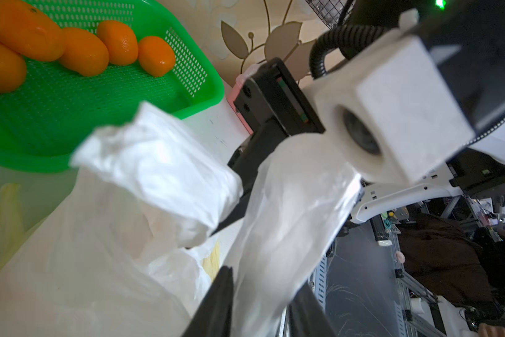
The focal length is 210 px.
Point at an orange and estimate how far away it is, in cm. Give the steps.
Position in the image: (116, 35)
Opposite edges: (106, 47), (134, 34)
Span in pixels = √((134 - 106)² + (47 - 34)²) = 31 px
Actual span ≈ 5.5 cm
Depth = focal length × actual span / span in pixels = 210 × 5.5 / 31 = 37.3 cm
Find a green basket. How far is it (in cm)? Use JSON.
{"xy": [26, 127], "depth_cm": 29.7}
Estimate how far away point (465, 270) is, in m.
1.019
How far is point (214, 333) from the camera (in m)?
0.060
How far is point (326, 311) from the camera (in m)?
0.496
